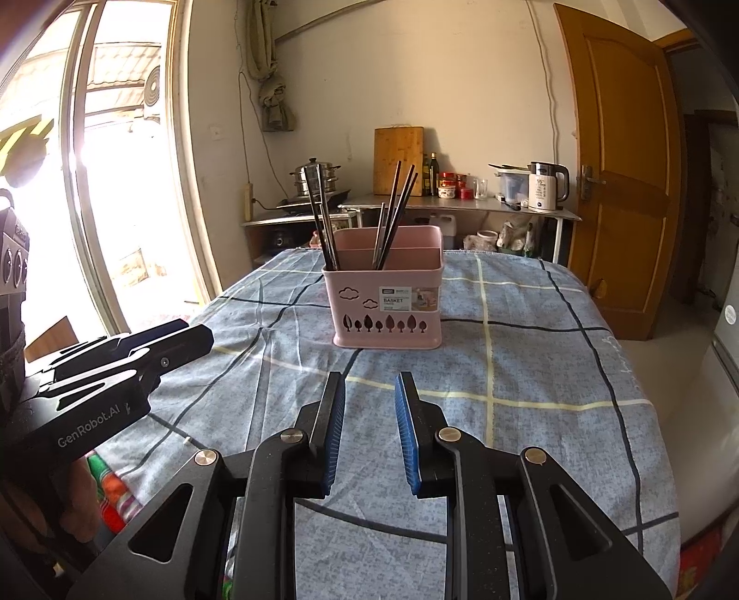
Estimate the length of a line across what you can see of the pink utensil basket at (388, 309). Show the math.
Actual size ~ 13.8 cm
Edge pixels: (326, 287), (439, 287)
Size in pixels = 439 - 326 = 113 px
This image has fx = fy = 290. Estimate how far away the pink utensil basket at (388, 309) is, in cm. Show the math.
Distance from the camera = focal length * actual size / size in pixels = 290 * 13.8 / 113 = 35.4 cm
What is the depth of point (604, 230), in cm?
104.7
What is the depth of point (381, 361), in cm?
35.1
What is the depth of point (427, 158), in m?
1.500
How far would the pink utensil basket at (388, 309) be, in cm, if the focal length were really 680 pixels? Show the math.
Distance from the camera = focal length * actual size / size in pixels = 680 * 13.8 / 113 = 83.0 cm
